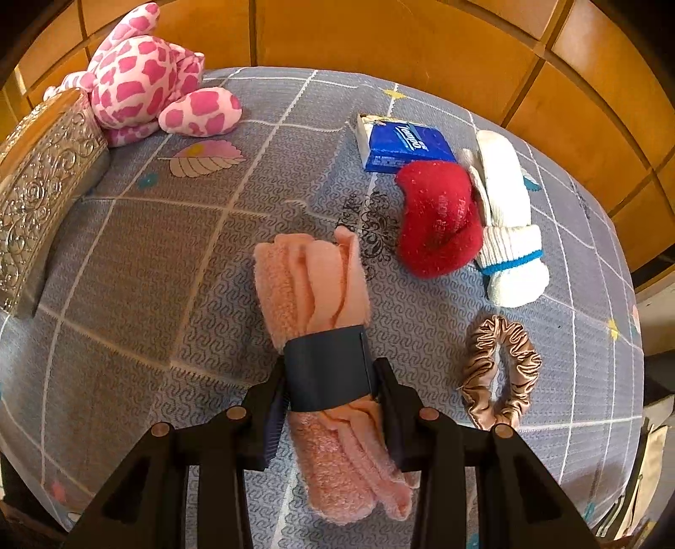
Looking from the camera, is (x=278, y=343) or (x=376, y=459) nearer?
(x=376, y=459)

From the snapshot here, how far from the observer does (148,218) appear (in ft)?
0.47

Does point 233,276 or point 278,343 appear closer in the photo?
point 278,343

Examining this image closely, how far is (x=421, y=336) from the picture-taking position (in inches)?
5.41

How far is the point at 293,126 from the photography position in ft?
0.62

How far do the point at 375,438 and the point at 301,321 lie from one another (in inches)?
2.09

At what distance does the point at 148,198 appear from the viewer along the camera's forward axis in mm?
149

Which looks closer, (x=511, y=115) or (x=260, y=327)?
(x=260, y=327)

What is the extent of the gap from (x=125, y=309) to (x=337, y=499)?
5.93 inches

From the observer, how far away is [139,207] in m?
0.14

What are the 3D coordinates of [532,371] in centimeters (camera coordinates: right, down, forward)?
(11.5, 4.4, 11.2)

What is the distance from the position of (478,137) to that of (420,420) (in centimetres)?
17.7

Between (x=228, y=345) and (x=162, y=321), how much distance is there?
0.05m

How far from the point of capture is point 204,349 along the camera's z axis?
0.11 m

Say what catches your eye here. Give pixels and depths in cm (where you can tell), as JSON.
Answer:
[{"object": "red sock", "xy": [439, 220], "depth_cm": 14.0}, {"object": "blue tissue pack", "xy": [405, 144], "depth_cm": 16.0}, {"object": "rolled peach towel", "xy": [321, 304], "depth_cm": 10.0}, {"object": "brown satin scrunchie", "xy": [498, 372]}]

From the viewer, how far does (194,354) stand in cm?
10.8

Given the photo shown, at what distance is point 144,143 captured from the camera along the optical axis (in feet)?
0.56

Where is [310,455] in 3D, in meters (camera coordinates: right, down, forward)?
(-0.008, 0.060, 0.083)
